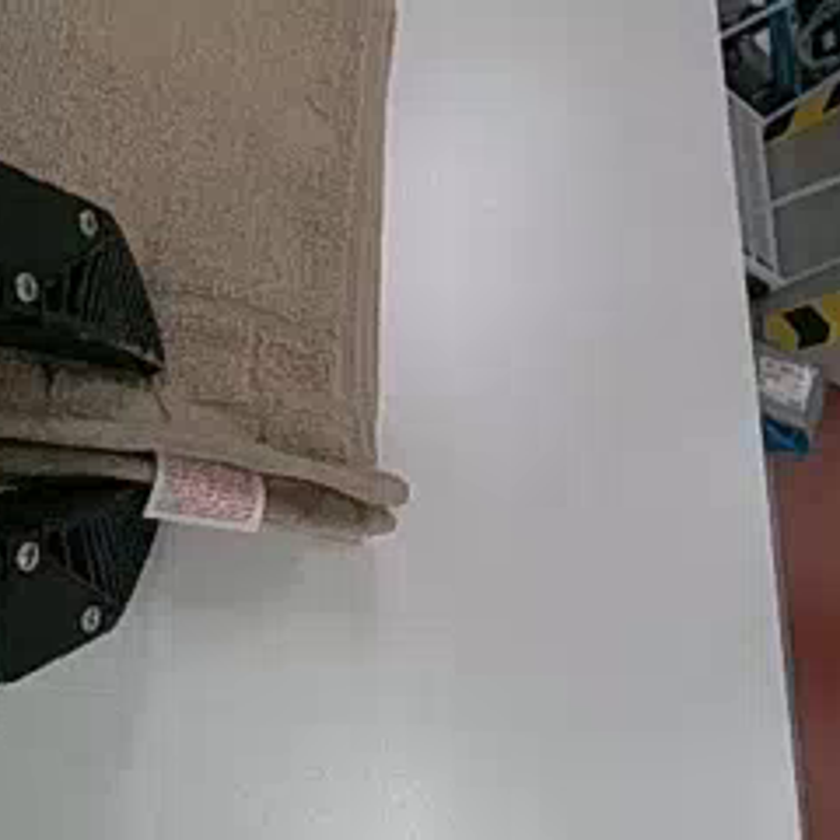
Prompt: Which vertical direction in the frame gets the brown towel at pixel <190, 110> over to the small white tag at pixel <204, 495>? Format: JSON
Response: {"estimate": "down"}

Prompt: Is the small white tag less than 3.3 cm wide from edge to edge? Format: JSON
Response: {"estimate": true}

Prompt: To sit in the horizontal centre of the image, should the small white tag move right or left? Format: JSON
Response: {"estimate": "right"}

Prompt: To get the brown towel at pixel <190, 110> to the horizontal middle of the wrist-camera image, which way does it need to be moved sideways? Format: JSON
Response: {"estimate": "right"}

